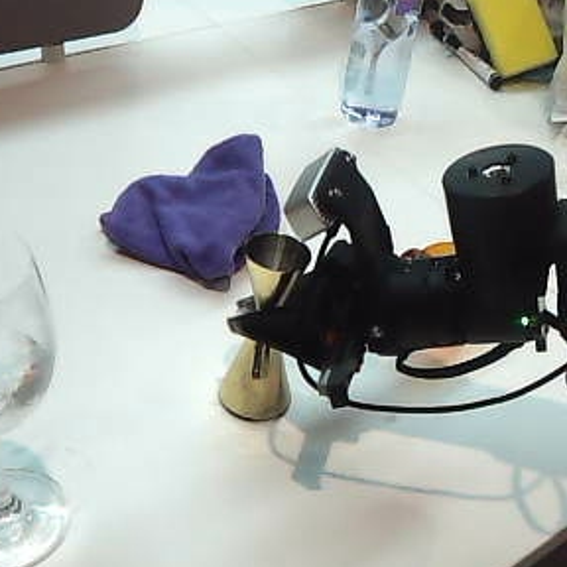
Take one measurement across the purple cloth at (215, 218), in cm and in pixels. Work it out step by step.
Real span: about 13.0 cm
Edge pixels: (135, 255), (273, 192)
Apparent span = sqrt((273 - 135)^2 + (255 - 192)^2) = 152 px
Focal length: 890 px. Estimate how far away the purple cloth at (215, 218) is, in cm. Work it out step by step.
Distance from the camera = focal length * real span / apparent span = 890 * 13.0 / 152 = 76.1 cm
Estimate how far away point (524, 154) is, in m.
0.503
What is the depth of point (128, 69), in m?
0.951
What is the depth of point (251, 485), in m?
0.593
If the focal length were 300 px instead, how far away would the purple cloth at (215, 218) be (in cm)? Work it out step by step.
Distance from the camera = focal length * real span / apparent span = 300 * 13.0 / 152 = 25.7 cm
